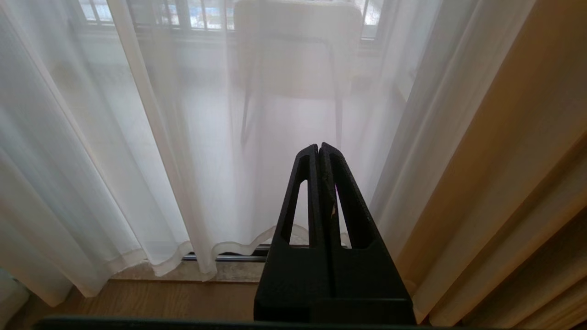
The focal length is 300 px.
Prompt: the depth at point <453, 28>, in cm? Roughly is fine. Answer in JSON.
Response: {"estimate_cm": 52}

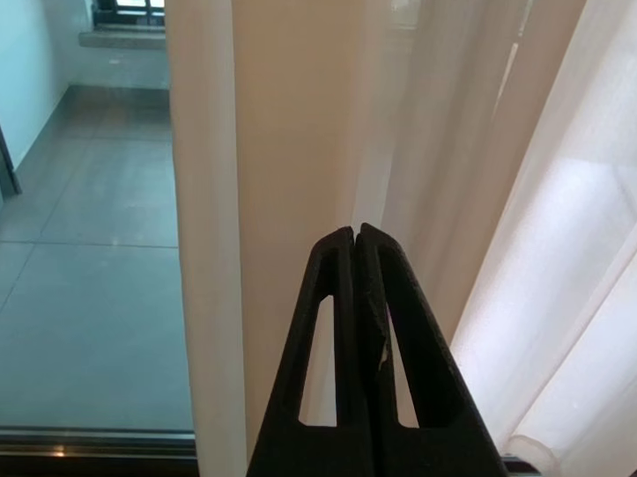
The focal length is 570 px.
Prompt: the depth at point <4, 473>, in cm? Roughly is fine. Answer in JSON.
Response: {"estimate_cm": 102}

